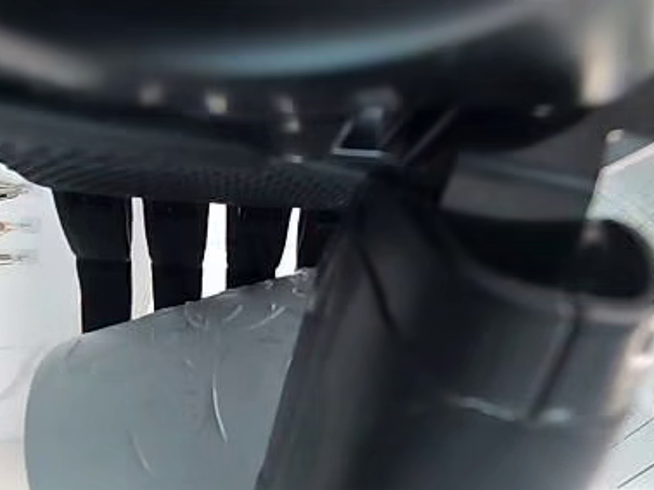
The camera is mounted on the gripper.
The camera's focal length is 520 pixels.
<question>Say whether the surface at 141,445 sits closer to the lens than the surface at 384,215 does. True or false?</question>
<answer>False</answer>
<question>Pick the nearer of the surface at 120,184 and the surface at 322,482.</question>
<answer>I'd say the surface at 322,482.</answer>
<question>How far is the surface at 120,184 away from the surface at 384,215?</question>
<answer>Roughly 5.4 cm.</answer>
<question>Estimate the distance that separates the surface at 611,321 and the surface at 0,113.</question>
<answer>That's roughly 7.0 cm.</answer>
<question>What's the z-distance of the surface at 265,456 from the camera?</question>
<answer>Estimated at 7.1 cm.</answer>
<question>Compute the norm of the vector from the surface at 322,482 to the surface at 141,445.</question>
<answer>Approximately 3.7 cm.</answer>
<question>From where this photo was taken, how far away is the surface at 0,113?</question>
<answer>Depth: 6.2 cm.</answer>
<question>How far does the surface at 611,321 lie from the point of view of this shot?</question>
<answer>I'd estimate 5.2 cm.</answer>
